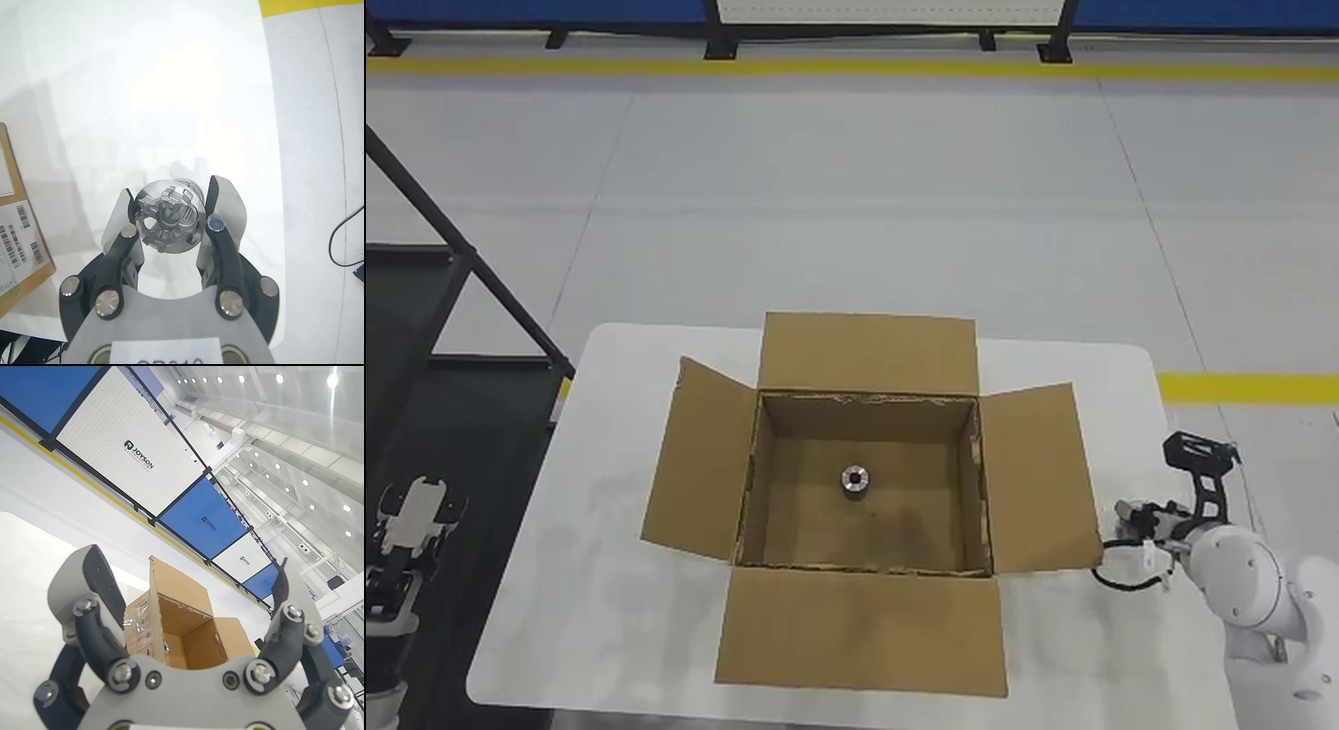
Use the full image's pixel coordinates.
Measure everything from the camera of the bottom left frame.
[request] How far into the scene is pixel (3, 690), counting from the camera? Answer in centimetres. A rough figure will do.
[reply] 28cm.
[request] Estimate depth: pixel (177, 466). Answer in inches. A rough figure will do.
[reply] 95in.
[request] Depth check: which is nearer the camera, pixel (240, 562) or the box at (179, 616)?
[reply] The box at (179, 616).
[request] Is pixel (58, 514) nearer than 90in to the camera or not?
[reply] Yes.
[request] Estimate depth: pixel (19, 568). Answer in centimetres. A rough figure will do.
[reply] 43cm.
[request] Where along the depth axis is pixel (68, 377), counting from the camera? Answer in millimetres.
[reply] 1660mm.
